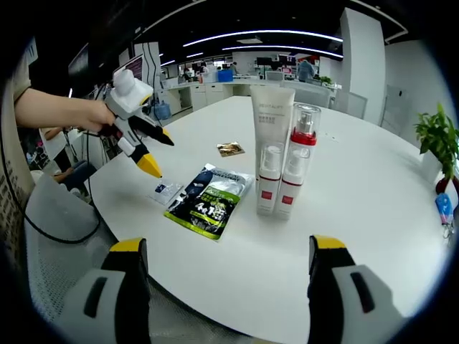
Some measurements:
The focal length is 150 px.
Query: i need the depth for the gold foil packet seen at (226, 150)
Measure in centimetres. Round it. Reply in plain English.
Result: From the lens, the gold foil packet seen at (226, 150) is about 41 cm away.
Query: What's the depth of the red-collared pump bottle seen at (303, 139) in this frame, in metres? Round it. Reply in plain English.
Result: The distance from the camera to the red-collared pump bottle seen at (303, 139) is 0.18 m.
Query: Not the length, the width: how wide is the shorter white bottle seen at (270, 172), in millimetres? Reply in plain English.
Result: The shorter white bottle seen at (270, 172) has a width of 27 mm.
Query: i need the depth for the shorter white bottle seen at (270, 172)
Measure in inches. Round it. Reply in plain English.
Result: The estimated depth of the shorter white bottle seen at (270, 172) from the camera is 7 in.
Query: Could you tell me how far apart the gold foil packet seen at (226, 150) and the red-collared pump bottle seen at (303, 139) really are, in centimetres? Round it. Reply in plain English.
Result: Measured point to point, the gold foil packet seen at (226, 150) and the red-collared pump bottle seen at (303, 139) are 26 cm apart.
